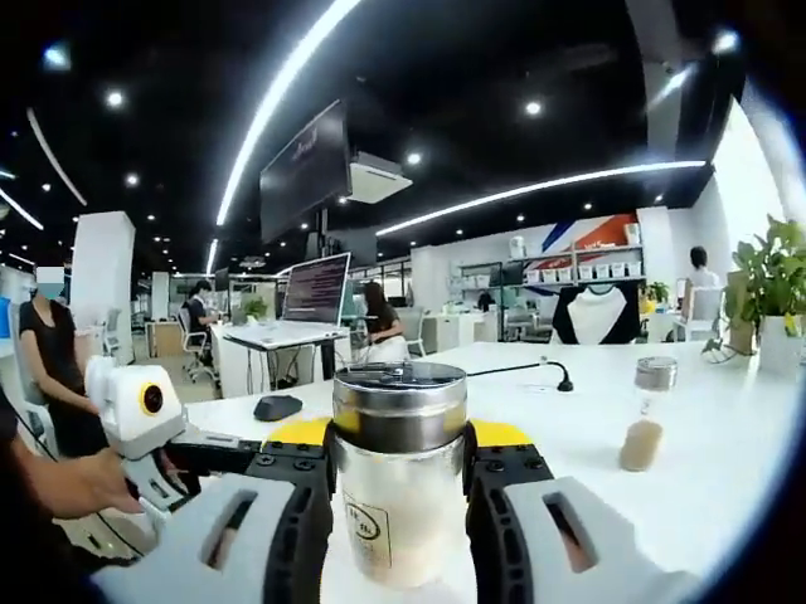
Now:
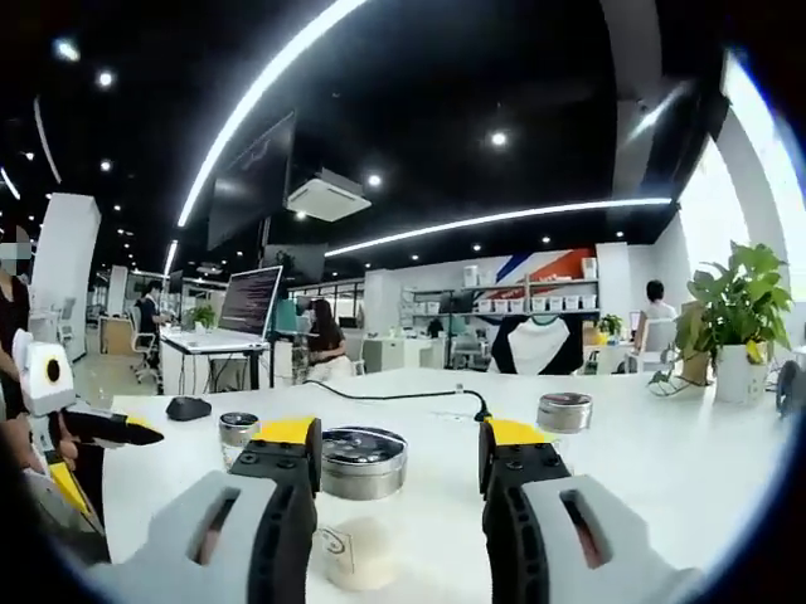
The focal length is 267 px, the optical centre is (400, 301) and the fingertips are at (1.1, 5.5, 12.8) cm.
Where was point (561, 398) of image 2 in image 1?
[655, 361]
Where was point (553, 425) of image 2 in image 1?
[650, 383]
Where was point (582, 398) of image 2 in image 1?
[669, 360]
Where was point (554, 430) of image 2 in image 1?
[650, 388]
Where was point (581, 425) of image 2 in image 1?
[670, 384]
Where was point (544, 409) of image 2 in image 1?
[642, 370]
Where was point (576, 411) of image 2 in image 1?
[666, 371]
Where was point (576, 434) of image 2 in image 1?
[665, 392]
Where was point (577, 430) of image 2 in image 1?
[667, 388]
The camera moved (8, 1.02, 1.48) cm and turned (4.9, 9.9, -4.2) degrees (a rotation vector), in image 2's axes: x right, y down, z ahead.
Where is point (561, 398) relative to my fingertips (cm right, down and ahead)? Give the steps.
Same point in image 1: (655, 361)
Lens distortion: too large to triangulate
Estimated depth ≈ 19.9 cm
Right of the camera ≈ 14.7 cm
Down from the camera ≈ 8.9 cm
Offset = (right, down, depth) - fingertips = (14.7, 8.9, 19.9) - (1.1, 5.5, 12.8) = (13.6, 3.4, 7.1) cm
Would closing now pinch that exact spot? no
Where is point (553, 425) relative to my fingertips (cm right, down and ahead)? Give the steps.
Same point in image 1: (650, 383)
Lens distortion: too large to triangulate
Estimated depth ≈ 17.8 cm
Right of the camera ≈ 12.8 cm
Down from the camera ≈ 10.5 cm
Offset = (right, down, depth) - fingertips = (12.8, 10.5, 17.8) - (1.1, 5.5, 12.8) = (11.7, 5.0, 5.0) cm
Would closing now pinch that exact spot? no
